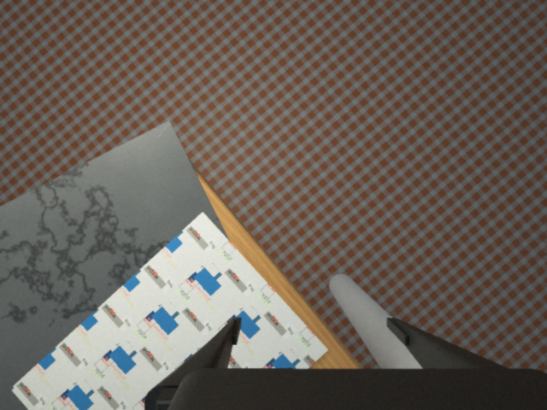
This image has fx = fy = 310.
- side shift to align with the sheet of paper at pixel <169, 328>: 13.6 centimeters left
- the spot at pixel <84, 347> from gripper fingertips: 32.3 centimeters
- tool-frame planar fingertip move to the spot at pixel <62, 203>: 26.1 centimeters left, 5.9 centimeters up
- the spot at pixel <75, 313> lateral offset from jaws: 24.4 centimeters left
- fingertip approach distance the sheet of paper: 19.6 centimeters
